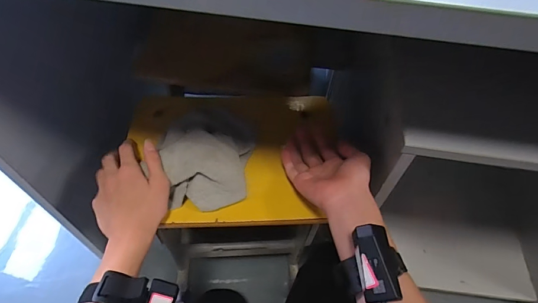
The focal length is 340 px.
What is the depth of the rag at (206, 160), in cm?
49.2
